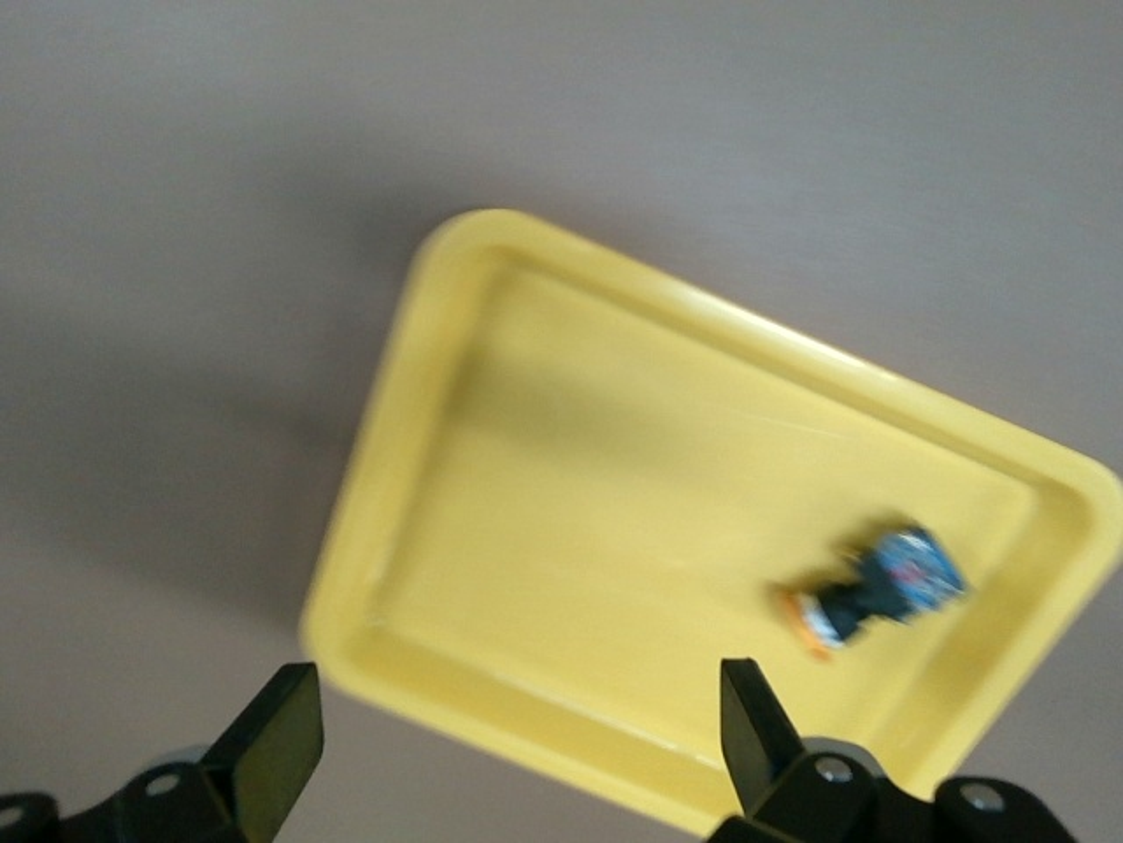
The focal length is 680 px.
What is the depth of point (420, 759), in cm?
40.2
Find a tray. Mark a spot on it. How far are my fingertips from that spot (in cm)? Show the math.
Where the fingertips would meet: pixel (520, 671), depth ~ 16.4 cm
Tray: pixel (527, 441), depth ~ 33.6 cm
Ahead = object depth - fingertip depth = 33.6 - 16.4 = 17.2 cm
Right of the fingertips ~ -0.8 cm
Down from the fingertips ~ -5.1 cm
Total distance = sqrt(ahead**2 + right**2 + down**2) = sqrt(17.2**2 + (-0.8)**2 + (-5.1)**2) = 18.0 cm
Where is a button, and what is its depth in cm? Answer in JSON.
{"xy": [871, 594], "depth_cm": 32.5}
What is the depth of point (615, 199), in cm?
29.9
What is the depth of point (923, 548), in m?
0.32
